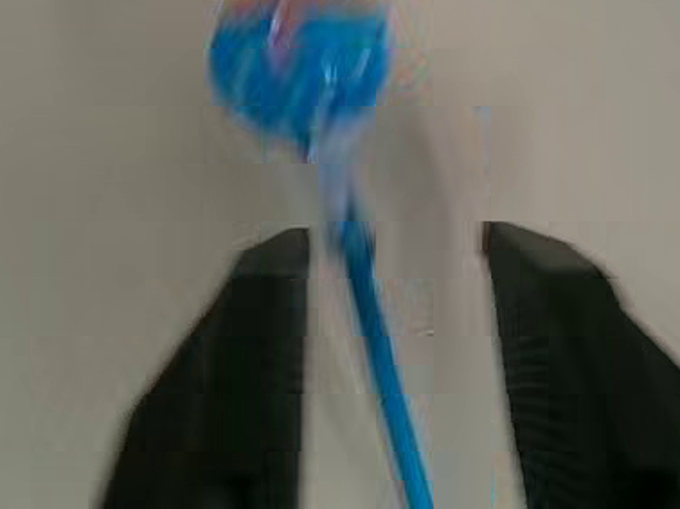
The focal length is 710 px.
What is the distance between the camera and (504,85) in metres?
0.125

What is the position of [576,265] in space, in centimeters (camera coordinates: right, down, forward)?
(2.6, 0.1, 7.8)

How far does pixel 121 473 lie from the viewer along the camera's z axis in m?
0.066

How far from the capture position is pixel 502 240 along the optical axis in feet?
0.300

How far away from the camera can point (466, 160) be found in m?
0.122

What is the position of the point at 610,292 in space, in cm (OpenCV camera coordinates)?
(2.9, 0.4, 7.4)

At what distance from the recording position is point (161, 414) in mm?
69

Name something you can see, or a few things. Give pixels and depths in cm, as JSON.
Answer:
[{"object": "blue lollipop", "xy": [299, 67], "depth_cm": 10.3}]

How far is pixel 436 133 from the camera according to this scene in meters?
0.122

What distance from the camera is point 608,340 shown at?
0.226 feet

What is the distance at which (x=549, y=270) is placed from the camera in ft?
0.254

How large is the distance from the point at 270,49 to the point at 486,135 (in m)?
0.042
